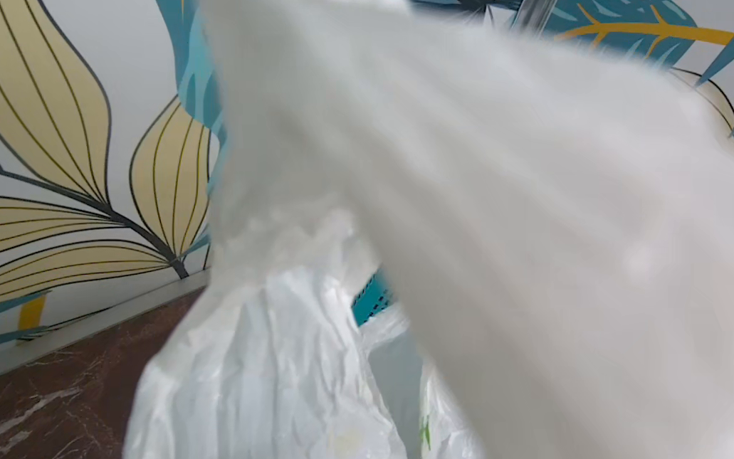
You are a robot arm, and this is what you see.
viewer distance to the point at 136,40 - 390mm
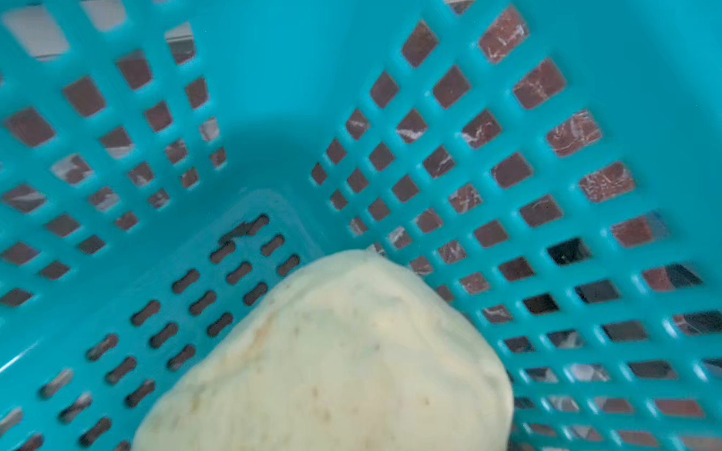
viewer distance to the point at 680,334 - 79mm
